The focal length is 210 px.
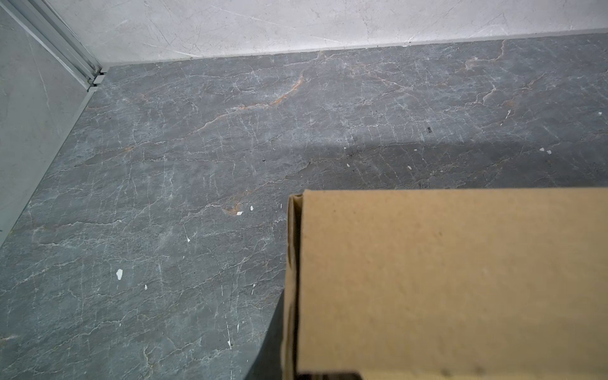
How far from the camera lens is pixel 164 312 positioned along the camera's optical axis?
199 millimetres

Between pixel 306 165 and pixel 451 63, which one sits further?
pixel 451 63

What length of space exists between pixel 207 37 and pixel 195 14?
34mm

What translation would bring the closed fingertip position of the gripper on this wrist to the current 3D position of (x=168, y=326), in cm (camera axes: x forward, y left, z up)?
(9.9, 12.2, -7.4)

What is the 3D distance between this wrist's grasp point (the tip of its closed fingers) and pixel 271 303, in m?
0.121

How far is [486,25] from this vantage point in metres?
0.369

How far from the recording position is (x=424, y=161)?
25.7 centimetres

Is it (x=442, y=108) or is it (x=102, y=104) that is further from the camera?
(x=102, y=104)

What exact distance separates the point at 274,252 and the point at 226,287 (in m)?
0.053

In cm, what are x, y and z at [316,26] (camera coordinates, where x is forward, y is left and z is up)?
(36.4, -2.1, 24.5)

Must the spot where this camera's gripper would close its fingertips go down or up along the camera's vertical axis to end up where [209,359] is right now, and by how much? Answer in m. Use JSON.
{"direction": "down", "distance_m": 0.092}

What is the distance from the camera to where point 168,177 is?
0.266m

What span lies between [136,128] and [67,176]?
97mm

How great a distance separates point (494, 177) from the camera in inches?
9.57

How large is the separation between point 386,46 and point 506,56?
0.184m

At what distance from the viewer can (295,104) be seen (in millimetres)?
309

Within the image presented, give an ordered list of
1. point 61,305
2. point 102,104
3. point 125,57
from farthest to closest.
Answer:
point 125,57
point 102,104
point 61,305

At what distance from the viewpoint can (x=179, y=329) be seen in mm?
192

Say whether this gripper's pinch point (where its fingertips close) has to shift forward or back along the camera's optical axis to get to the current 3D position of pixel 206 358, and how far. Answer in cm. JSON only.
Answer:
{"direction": "forward", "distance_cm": 8.8}

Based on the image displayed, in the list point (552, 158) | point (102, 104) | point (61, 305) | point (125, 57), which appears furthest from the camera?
point (125, 57)

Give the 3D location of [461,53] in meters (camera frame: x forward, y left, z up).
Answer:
(0.342, -0.254, 0.190)

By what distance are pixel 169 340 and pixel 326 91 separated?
0.324 m

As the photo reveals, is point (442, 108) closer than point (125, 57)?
Yes

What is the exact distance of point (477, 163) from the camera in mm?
252

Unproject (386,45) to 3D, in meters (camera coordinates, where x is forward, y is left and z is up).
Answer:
(0.374, -0.145, 0.220)

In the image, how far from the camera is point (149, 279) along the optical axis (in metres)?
0.213

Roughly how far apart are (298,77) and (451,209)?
31.6cm
